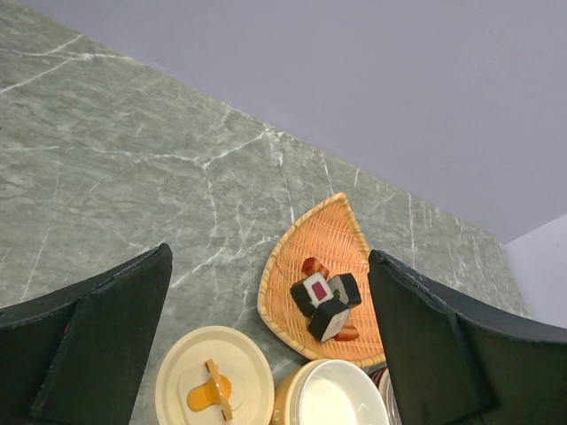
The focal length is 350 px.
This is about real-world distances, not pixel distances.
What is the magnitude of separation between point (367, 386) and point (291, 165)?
351mm

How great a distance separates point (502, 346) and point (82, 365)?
3.65 inches

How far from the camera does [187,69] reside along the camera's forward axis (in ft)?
1.755

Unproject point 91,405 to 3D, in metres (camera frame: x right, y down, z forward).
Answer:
(-0.050, 0.050, 0.090)

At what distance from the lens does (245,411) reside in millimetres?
319

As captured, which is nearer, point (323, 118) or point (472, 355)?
point (472, 355)

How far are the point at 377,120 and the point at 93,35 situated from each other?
46.8 cm

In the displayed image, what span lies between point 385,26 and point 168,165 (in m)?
0.361

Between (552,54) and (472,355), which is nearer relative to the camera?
(472,355)

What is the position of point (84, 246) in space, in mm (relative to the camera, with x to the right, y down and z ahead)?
(-191, 31, 333)

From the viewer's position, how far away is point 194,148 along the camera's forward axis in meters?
0.481

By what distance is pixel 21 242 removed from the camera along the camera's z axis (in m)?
0.306

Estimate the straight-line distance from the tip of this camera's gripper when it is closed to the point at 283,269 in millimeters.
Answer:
281

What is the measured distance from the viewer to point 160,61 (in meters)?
0.524

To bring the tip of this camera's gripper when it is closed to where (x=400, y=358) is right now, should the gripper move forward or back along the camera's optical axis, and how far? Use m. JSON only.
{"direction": "back", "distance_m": 0.041}

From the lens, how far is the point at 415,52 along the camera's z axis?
0.523 m

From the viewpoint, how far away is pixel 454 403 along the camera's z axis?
0.075m

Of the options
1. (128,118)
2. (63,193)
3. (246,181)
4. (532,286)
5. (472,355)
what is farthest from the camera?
(532,286)

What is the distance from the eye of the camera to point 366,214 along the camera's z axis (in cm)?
62.4

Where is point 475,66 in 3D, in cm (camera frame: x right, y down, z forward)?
(30.4, -23.3, 54.0)

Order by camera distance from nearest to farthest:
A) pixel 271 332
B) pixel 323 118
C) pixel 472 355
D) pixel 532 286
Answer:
pixel 472 355
pixel 271 332
pixel 323 118
pixel 532 286

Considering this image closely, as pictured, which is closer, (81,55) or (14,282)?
(14,282)

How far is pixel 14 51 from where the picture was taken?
408 mm

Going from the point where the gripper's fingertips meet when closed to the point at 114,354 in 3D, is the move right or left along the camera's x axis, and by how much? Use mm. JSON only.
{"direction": "left", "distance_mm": 44}

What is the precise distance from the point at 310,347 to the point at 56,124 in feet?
1.241

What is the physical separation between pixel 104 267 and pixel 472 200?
765mm

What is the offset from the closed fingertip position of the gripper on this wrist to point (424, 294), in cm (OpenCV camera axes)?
(4.5, 0.4, -5.5)
